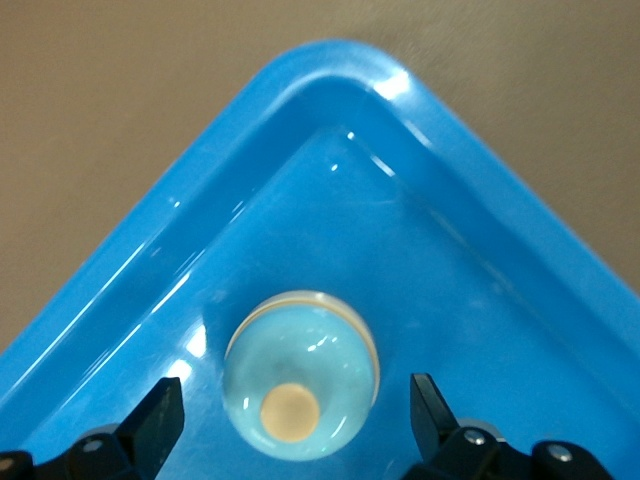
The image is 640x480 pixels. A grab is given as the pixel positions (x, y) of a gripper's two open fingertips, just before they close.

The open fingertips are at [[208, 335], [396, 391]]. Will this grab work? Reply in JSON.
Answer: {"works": true}

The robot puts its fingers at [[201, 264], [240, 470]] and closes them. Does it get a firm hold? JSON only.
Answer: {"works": false, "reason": "slips"}

